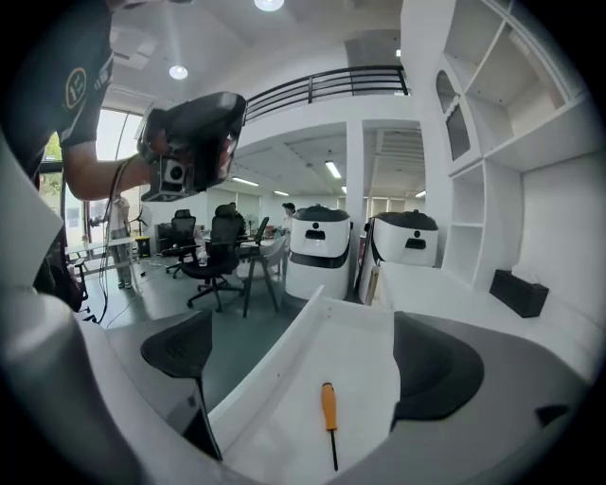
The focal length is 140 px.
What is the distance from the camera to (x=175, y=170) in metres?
0.139

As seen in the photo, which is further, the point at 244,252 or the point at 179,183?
the point at 244,252

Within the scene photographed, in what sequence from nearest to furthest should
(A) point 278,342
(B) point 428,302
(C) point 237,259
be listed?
1. (A) point 278,342
2. (B) point 428,302
3. (C) point 237,259

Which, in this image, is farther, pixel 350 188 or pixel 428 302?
pixel 350 188

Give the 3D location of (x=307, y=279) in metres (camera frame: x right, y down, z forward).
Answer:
(0.050, 0.331, 1.244)

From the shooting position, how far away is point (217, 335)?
1000 millimetres

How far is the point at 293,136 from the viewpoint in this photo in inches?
80.13

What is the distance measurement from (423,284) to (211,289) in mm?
1929

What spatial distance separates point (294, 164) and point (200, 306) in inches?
145.64

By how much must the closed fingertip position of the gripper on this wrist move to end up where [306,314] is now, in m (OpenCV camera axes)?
(0.019, 0.132, 0.236)

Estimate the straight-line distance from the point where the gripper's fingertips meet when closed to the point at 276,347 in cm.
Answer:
19.0

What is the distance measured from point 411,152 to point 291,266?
3189 mm

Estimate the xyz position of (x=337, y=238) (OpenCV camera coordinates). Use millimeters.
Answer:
(294, -36, 1150)

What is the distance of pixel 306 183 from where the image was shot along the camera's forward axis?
14.835ft

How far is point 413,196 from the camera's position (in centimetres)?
434.7

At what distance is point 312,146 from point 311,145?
4.1 centimetres

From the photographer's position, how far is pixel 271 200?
540.5 cm

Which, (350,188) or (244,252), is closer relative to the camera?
(350,188)

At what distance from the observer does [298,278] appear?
1.280m

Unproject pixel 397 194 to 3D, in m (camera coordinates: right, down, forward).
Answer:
(3.448, -1.735, 4.460)

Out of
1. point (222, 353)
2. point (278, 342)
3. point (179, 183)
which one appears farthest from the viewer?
point (222, 353)

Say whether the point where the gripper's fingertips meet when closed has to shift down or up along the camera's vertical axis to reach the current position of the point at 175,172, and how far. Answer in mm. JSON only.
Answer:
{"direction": "up", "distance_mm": 146}

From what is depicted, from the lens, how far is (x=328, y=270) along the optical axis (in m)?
1.183

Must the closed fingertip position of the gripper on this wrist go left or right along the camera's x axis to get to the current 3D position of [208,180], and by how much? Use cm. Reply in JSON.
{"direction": "left", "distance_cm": 11.6}

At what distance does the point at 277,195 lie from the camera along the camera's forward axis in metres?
5.254

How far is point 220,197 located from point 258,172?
1.840m

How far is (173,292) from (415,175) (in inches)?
232.71
